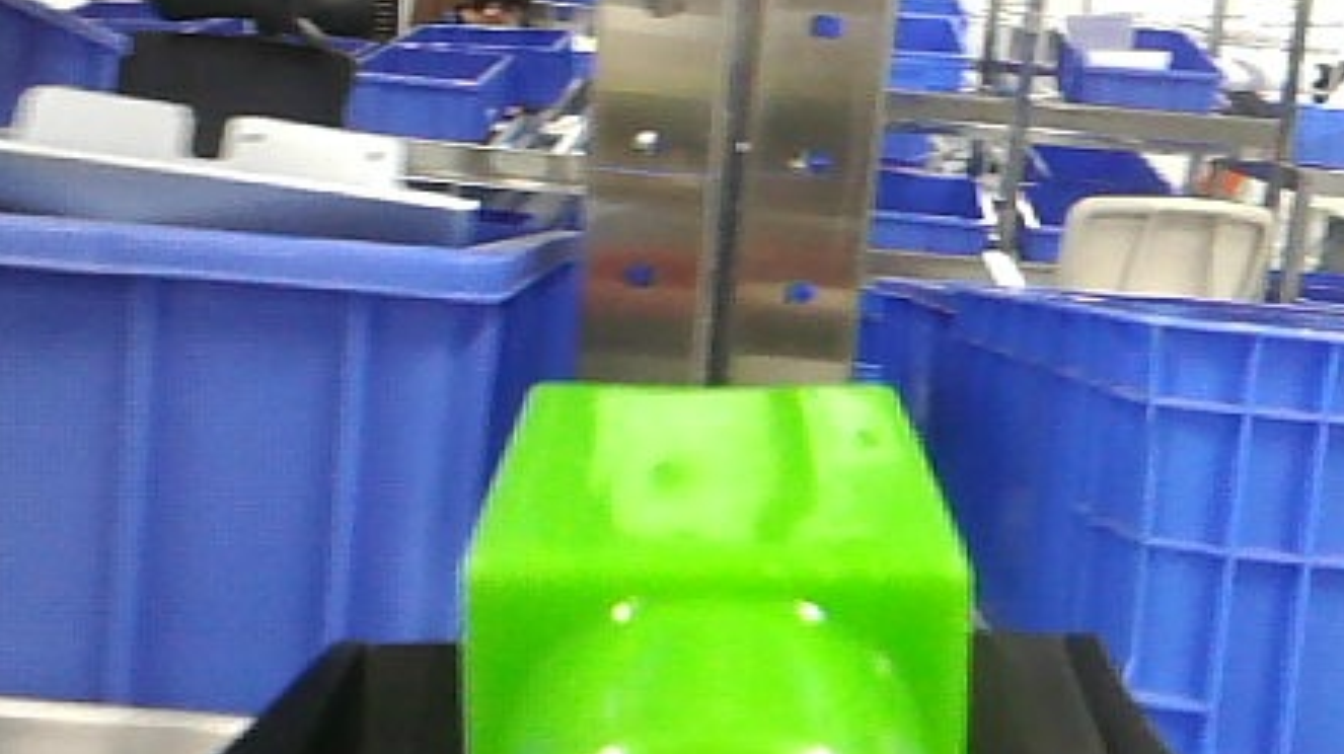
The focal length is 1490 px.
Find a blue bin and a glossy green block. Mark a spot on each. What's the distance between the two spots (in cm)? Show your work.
Blue bin: pixel (74, 460), depth: about 43.5 cm
Glossy green block: pixel (716, 649), depth: about 8.3 cm
Gap across the image: about 18.0 cm
Depth gap = 43.5 - 8.3 = 35.2 cm
Distance = sqrt(gap across the image^2 + depth gap^2) = sqrt(18.0^2 + 35.2^2) = 39.5 cm
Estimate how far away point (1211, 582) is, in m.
0.482
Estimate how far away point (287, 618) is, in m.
0.445
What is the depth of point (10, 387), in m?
0.431
